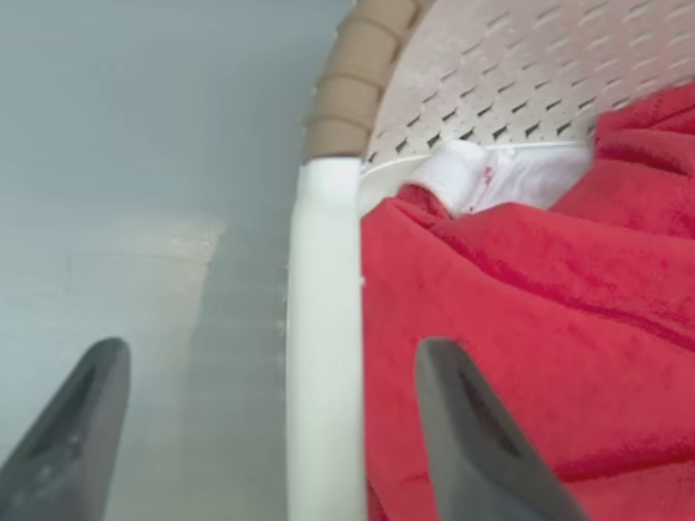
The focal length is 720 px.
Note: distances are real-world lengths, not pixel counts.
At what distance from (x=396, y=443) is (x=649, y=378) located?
0.070m

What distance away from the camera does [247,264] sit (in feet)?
0.852

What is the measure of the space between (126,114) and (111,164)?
0.019m

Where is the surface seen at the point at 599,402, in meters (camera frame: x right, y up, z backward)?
(0.067, -0.038, -0.195)

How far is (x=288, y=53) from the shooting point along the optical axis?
276mm

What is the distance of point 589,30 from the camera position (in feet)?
0.668

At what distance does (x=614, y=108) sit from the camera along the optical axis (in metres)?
0.246

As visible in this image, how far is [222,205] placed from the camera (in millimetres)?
262

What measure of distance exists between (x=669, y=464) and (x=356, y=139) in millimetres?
131

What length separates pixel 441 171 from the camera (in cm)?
23.5

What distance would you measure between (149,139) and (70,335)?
3.05 inches

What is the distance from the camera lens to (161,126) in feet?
0.868

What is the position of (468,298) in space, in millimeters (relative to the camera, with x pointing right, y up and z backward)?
(33, -11, -202)

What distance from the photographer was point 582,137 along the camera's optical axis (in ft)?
0.826

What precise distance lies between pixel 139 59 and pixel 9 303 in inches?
3.98

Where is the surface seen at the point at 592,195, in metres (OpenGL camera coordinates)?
(0.070, 0.018, -0.220)

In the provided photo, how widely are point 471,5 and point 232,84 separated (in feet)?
0.403

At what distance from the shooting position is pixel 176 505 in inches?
9.53
